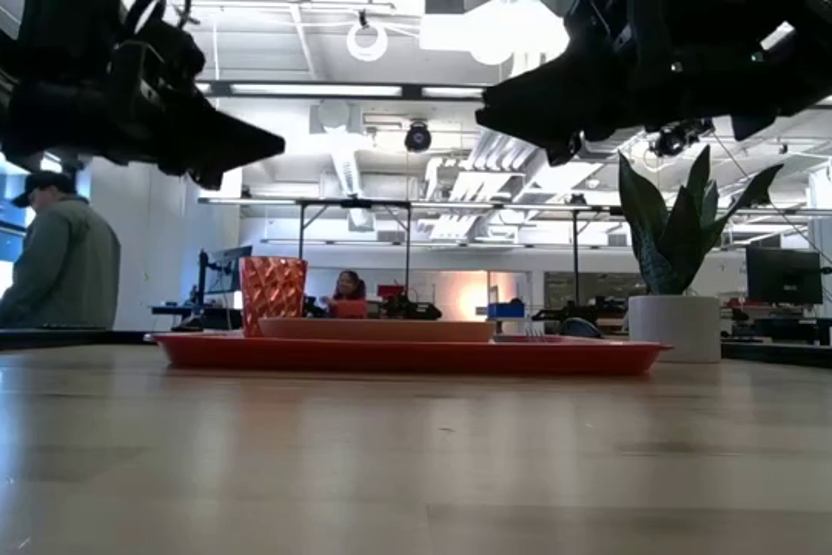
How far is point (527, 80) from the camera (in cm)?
36.0
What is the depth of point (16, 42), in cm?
38.6
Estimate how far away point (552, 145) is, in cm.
41.3
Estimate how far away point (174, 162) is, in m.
0.426
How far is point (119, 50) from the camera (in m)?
0.315
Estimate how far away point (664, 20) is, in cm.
29.4
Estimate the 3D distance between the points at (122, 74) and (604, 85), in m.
0.311
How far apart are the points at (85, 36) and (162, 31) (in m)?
0.065
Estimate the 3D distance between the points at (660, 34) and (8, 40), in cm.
45.5
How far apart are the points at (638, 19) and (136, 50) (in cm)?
30.5
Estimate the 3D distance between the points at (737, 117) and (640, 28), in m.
0.163
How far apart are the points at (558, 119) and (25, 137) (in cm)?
42.3
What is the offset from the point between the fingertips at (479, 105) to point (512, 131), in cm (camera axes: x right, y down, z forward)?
2.9, 1.5, 1.8
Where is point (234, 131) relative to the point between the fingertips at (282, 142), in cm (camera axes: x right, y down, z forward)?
-3.4, -0.5, -1.4
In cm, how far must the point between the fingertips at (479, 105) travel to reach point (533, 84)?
4.4
